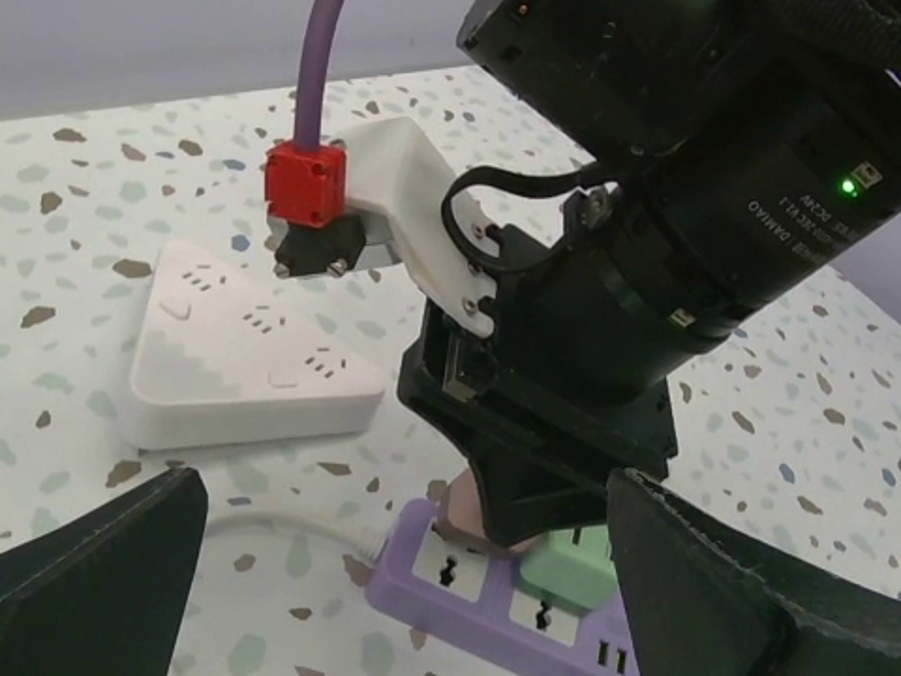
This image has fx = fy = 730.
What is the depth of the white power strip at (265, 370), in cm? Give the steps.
Real span ~ 12.3 cm
Edge pixels: (140, 339), (380, 399)
Span in pixels = sqrt((380 - 140)**2 + (399 - 339)**2) = 247 px
Distance = focal length * real span / span in pixels = 730 * 12.3 / 247 = 36.4 cm
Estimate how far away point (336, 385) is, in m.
0.380
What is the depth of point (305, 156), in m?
0.196
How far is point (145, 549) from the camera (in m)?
0.117
